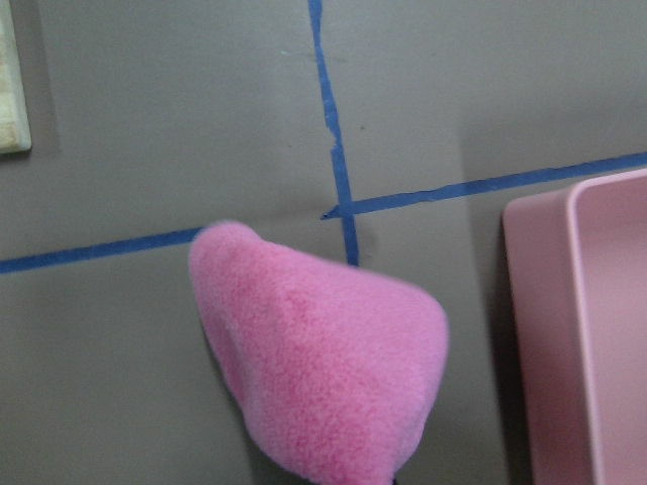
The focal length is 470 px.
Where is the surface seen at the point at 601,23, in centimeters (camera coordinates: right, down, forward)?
(20.9, -16.5, 35.3)

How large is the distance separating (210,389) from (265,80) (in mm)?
234

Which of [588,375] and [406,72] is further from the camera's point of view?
[406,72]

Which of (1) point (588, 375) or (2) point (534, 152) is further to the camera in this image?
(2) point (534, 152)

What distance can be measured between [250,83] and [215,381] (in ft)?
0.731

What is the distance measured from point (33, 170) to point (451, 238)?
0.309 meters

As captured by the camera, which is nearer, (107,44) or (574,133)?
(107,44)

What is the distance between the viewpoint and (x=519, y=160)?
0.356 meters

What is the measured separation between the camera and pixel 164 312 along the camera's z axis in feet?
1.140

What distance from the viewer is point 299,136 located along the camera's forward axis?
1.128 ft

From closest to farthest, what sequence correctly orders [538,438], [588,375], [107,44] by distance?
[588,375]
[107,44]
[538,438]

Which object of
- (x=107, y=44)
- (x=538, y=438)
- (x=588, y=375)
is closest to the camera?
(x=588, y=375)

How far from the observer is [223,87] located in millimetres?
338

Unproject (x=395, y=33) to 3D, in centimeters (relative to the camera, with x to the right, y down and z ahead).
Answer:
(5.2, -15.2, 34.3)

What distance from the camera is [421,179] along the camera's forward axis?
0.352 m

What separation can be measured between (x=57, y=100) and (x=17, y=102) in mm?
24

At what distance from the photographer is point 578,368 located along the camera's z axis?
0.265 m

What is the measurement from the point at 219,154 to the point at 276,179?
0.147 ft

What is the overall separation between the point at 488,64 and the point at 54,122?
31.9 centimetres

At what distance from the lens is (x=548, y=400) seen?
320 millimetres

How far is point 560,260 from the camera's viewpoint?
0.269m

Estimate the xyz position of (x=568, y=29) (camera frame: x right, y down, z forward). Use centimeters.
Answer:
(18.4, -15.9, 35.1)

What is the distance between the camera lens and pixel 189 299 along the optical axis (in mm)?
348
